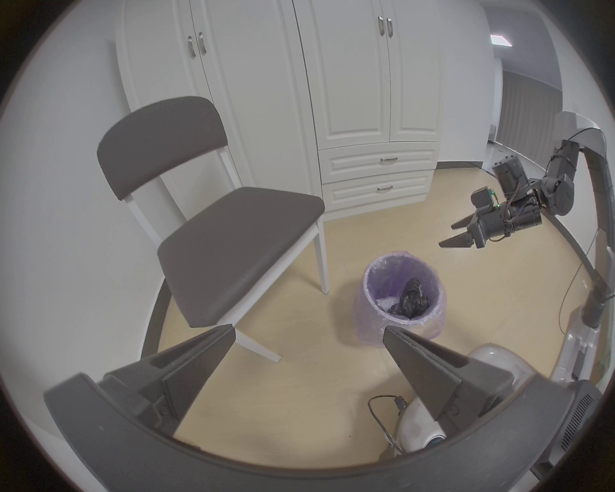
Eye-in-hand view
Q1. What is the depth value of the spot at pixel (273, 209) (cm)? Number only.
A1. 40.0

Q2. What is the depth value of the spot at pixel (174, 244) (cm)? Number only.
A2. 37.0

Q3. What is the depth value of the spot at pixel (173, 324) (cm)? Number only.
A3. 66.2

